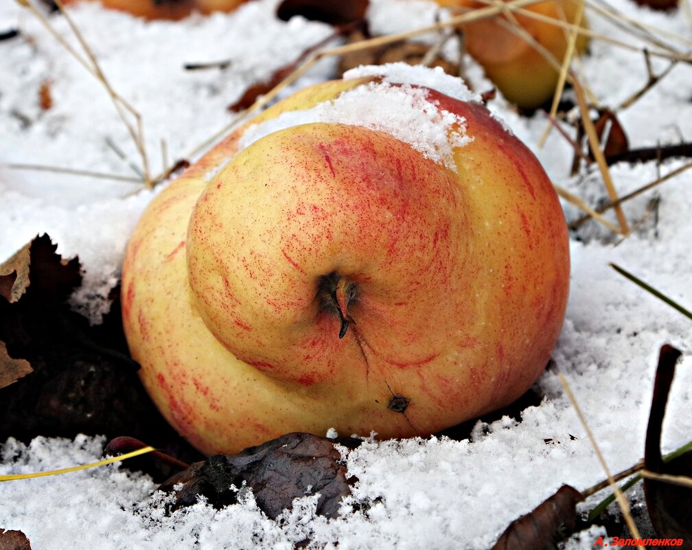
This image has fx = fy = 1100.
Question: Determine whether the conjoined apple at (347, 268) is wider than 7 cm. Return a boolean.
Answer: True

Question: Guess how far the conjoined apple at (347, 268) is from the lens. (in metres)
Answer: 0.189

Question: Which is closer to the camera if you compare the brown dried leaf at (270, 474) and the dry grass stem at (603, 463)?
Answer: dry grass stem

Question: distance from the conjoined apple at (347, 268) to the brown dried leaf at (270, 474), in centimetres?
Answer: 4.0

